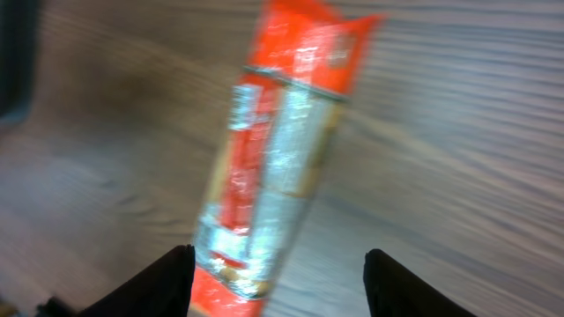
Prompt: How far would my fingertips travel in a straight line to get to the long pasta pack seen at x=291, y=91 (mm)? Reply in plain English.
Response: Estimated at 137 millimetres.

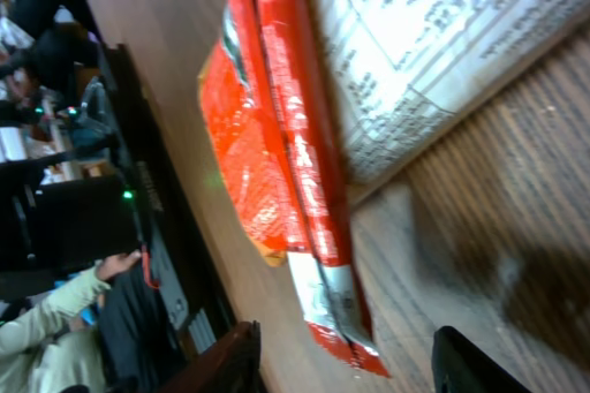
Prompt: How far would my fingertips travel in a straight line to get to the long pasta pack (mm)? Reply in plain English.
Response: Estimated at 66 millimetres.

